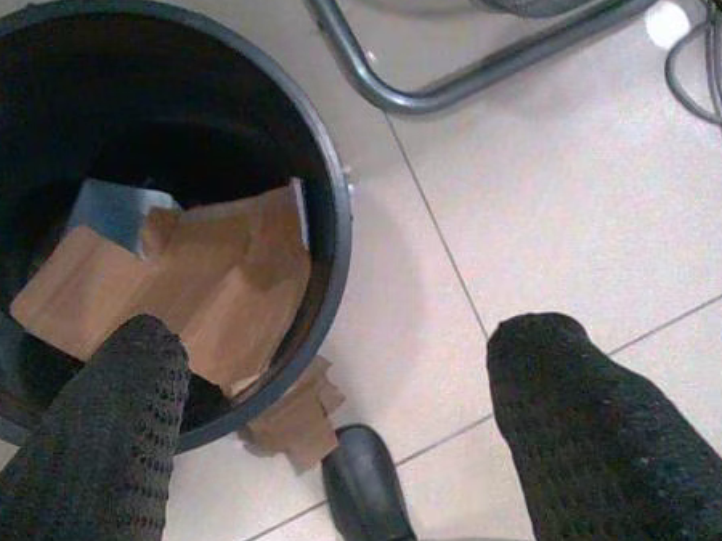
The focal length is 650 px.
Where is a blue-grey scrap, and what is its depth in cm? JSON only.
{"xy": [111, 217], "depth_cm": 54.6}
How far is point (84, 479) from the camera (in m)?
0.066
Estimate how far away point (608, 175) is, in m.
0.719
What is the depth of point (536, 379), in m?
0.086
